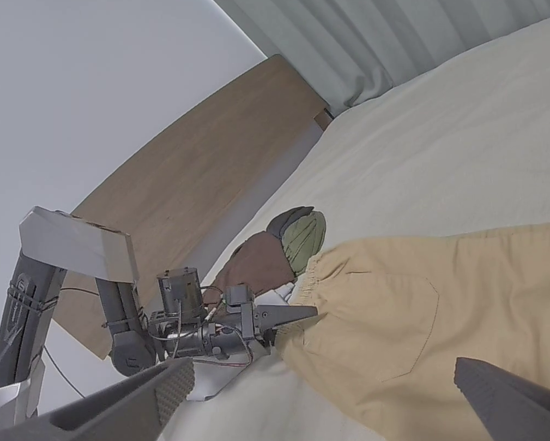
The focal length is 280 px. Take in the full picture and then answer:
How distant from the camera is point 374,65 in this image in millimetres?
1147

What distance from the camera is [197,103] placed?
1142 mm

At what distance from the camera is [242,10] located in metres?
1.24

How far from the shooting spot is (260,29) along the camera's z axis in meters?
1.28

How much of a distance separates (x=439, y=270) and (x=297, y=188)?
2.395ft

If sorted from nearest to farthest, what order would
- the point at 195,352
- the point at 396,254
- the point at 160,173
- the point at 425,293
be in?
the point at 425,293 < the point at 396,254 < the point at 195,352 < the point at 160,173

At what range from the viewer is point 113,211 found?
928 mm

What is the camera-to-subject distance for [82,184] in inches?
37.10

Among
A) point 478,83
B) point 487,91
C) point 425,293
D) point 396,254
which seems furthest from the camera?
point 478,83

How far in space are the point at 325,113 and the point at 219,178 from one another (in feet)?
2.30

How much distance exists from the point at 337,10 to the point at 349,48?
18.5 cm

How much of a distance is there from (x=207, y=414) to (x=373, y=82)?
1379mm

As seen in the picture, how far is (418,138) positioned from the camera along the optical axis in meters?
0.59

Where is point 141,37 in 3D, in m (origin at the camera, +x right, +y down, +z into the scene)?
(-0.627, -0.810, 1.109)

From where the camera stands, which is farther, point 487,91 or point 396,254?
point 487,91

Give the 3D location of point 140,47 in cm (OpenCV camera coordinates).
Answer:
(-61.8, -75.3, 110.2)

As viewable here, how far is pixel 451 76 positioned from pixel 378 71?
1.564ft

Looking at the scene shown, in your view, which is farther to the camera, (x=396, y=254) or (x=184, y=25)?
(x=184, y=25)

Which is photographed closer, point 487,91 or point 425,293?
point 425,293

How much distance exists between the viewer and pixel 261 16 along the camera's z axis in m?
1.22

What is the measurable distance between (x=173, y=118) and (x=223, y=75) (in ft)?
1.13

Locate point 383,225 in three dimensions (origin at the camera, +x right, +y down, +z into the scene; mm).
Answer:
(184, 8, 458)

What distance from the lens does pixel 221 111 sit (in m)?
1.18
